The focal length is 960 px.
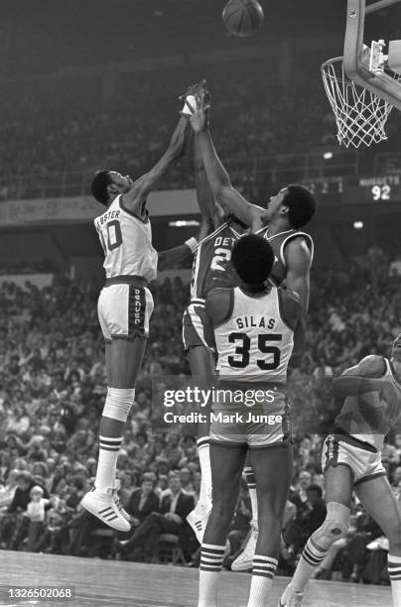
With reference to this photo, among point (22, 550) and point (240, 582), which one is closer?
point (240, 582)

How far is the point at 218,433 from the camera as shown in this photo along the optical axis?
18.4 feet

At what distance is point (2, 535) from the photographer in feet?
48.6

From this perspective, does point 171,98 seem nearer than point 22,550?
No

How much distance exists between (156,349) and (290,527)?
10008 mm

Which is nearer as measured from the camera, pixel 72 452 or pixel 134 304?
pixel 134 304

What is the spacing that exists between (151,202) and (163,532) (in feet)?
44.5

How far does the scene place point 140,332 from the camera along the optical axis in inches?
279

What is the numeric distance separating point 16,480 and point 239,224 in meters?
9.10

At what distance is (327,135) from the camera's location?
24969mm

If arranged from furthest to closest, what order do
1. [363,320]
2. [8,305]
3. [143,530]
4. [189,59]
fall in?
[189,59] > [8,305] > [363,320] > [143,530]

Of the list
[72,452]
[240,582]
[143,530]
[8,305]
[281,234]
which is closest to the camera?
[281,234]

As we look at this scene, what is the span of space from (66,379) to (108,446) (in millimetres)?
13674

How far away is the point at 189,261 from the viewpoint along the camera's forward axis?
25.5m

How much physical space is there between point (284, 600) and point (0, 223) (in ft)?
70.9

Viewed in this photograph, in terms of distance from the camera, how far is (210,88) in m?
30.2

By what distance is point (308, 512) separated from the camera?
11.9 meters

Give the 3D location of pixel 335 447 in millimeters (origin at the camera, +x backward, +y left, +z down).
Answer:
(-6852, -964, 1028)

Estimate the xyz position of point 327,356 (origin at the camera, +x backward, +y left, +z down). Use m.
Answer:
(-18.72, -2.46, 1.03)

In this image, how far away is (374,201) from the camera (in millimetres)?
22969

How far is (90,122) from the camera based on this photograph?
3005cm

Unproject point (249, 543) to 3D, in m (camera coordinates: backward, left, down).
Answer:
(-6.78, -0.35, 1.69)

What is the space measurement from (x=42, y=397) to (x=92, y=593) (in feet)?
41.7
